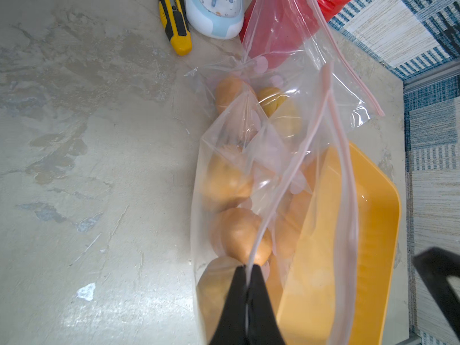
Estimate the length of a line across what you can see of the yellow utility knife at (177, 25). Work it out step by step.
Real size ≈ 3.4 cm
Endpoints: (164, 29), (187, 24)
Size in pixels = sqrt((187 - 164)^2 + (29 - 24)^2) = 24 px
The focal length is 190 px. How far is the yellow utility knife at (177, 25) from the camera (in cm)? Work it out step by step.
Distance = focal length * real size / size in pixels = 190 * 3.4 / 24 = 26.9 cm
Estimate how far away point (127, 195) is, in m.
0.244
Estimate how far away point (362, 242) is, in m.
0.435
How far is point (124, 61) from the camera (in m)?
0.257
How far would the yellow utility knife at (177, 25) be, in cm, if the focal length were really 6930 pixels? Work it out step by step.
Distance = focal length * real size / size in pixels = 6930 * 3.4 / 24 = 981.8 cm
